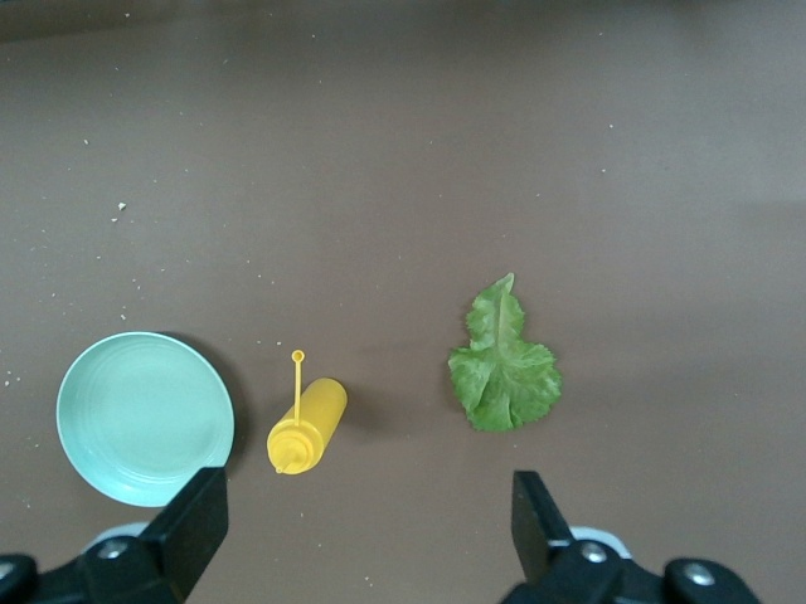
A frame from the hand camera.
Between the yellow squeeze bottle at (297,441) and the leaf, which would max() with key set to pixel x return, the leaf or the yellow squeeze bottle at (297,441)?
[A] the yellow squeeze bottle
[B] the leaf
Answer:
B
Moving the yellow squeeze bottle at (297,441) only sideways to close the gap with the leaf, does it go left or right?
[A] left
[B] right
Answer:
B
